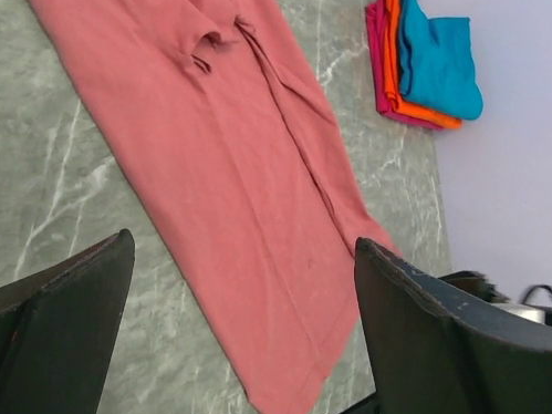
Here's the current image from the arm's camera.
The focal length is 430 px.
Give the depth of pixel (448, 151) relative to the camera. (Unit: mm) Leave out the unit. 880
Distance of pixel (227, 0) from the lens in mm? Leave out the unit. 419
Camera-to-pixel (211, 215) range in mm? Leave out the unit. 400
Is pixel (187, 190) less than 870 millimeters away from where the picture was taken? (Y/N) Y
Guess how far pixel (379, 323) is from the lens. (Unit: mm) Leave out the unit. 119
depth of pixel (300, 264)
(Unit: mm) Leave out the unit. 491
